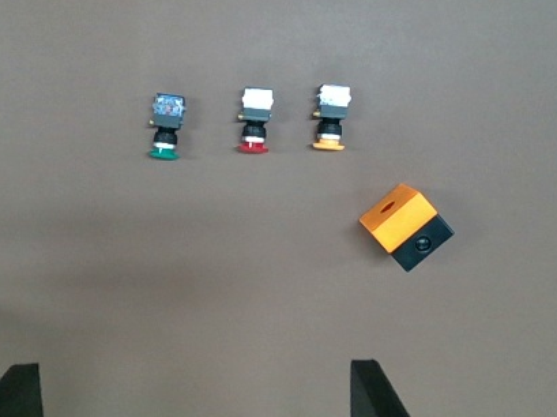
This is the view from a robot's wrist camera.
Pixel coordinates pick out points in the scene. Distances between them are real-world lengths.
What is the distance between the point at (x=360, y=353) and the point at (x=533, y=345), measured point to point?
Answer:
Approximately 23.0 centimetres.
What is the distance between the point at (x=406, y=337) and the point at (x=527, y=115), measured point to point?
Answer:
Approximately 32.4 centimetres.
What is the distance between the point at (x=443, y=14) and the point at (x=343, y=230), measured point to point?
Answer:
Approximately 29.4 centimetres.
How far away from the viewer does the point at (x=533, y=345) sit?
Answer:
Approximately 74.1 centimetres.
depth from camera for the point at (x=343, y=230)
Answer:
Approximately 69.4 centimetres.
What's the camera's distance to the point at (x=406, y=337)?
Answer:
Approximately 72.8 centimetres.
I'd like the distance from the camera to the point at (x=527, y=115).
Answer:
Approximately 67.9 centimetres.
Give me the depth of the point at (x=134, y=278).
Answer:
Approximately 68.9 centimetres.
